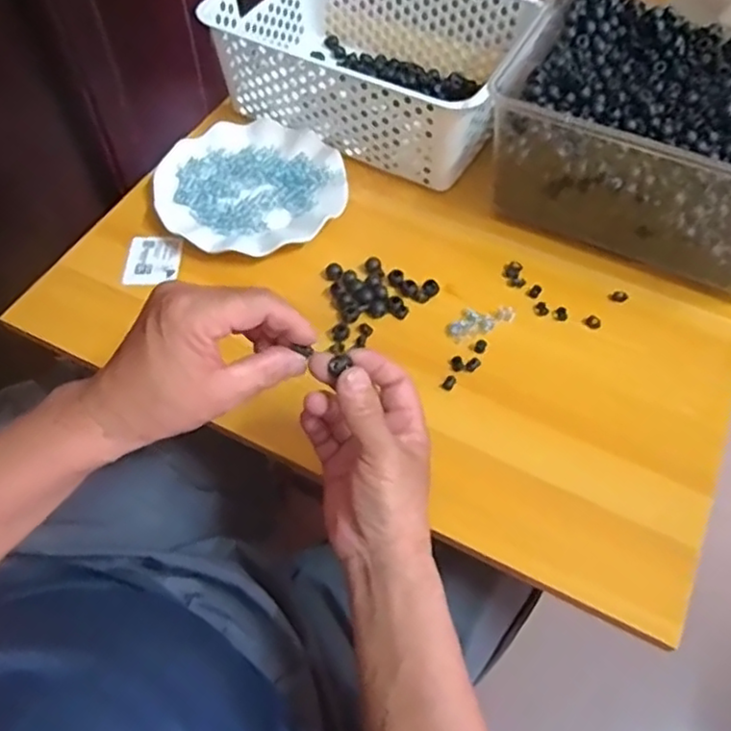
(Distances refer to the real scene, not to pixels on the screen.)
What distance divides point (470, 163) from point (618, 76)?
0.169 meters

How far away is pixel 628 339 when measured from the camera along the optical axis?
57.5cm

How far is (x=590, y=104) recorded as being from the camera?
2.025 ft

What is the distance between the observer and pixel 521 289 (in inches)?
23.85

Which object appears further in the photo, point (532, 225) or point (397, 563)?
point (532, 225)

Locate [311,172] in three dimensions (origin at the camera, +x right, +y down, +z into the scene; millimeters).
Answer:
(-55, -195, 669)

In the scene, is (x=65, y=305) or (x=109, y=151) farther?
(x=109, y=151)

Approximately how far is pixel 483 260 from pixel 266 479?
294 mm

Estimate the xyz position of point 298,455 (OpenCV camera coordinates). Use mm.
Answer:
(-52, 70, 511)

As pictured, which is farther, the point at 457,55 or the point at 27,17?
the point at 27,17

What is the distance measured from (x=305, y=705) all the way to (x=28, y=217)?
2.951 ft

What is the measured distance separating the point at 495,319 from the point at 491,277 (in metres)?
0.049

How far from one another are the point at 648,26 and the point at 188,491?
2.127ft

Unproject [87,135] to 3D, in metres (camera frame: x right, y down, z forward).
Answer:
(-0.436, -0.361, 1.035)

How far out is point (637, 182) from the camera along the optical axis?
55.4 centimetres

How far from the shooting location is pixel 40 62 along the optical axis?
0.921 m

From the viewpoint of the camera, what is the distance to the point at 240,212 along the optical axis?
0.653 meters

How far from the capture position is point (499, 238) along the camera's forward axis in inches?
25.13

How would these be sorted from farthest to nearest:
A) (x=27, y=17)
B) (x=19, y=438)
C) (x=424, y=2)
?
(x=27, y=17), (x=424, y=2), (x=19, y=438)

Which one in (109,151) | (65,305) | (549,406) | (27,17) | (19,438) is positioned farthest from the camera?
(109,151)

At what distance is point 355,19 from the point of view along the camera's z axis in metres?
0.781

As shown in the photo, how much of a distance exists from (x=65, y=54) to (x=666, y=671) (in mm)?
1227

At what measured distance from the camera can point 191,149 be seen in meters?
0.678
